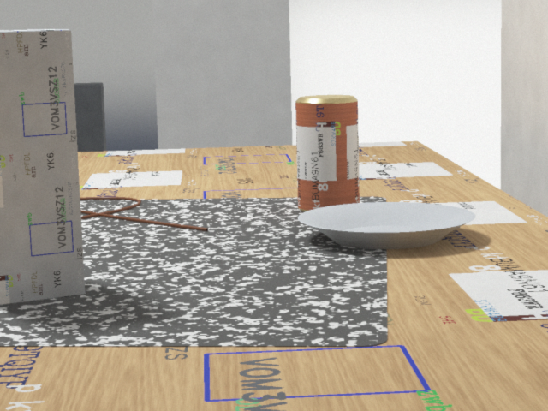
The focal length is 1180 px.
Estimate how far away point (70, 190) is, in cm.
89.4
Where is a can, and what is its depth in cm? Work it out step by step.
Position in the image: (327, 151)
Endpoints: (296, 153), (358, 152)
Size in the image = √((358 - 296)² + (153 - 152)²) = 62 px
Real size ≈ 6.5 cm
Distance = focal length · real size / size in the image = 1180 · 6.5 / 62 = 123.7 cm
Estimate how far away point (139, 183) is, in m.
1.51
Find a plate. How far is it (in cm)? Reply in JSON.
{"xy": [386, 222], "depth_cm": 115.0}
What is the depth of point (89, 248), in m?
1.09
